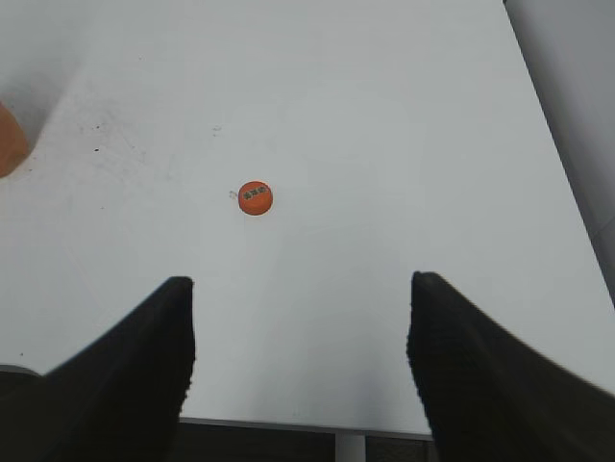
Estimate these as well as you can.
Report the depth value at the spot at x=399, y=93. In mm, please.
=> 509
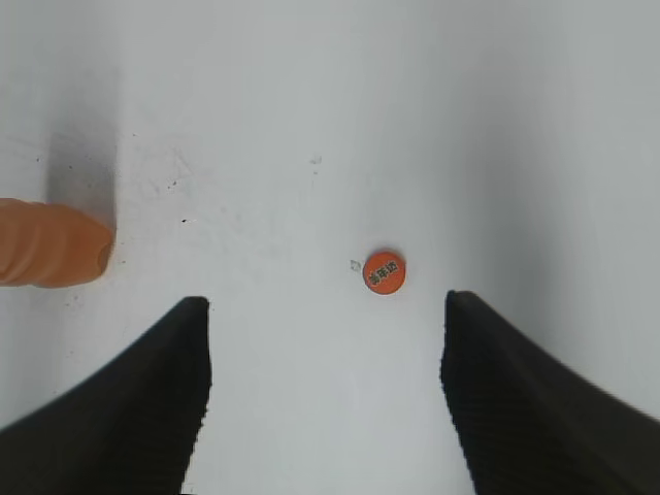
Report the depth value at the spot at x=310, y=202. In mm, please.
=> 366
